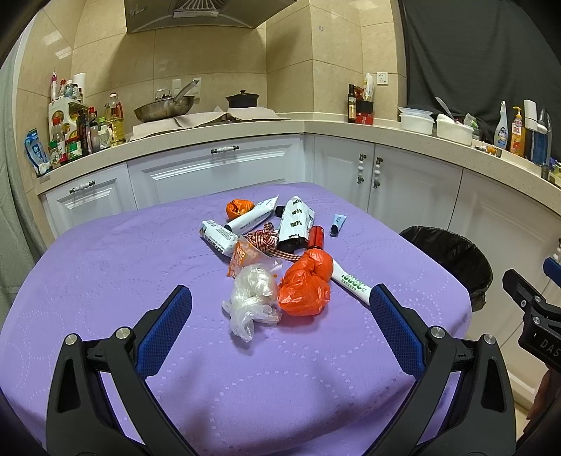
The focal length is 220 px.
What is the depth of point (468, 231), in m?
0.481
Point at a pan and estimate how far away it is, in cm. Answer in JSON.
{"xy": [164, 108], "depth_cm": 75.0}
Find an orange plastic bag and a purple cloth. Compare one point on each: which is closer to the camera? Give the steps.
Orange plastic bag: at (304, 292), depth ≈ 19.4 cm
Purple cloth: at (306, 377), depth ≈ 15.1 cm
Compare the depths: 15.1 < 19.4
Closer to the camera: purple cloth
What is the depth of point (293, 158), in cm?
102.4
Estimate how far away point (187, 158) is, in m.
0.745
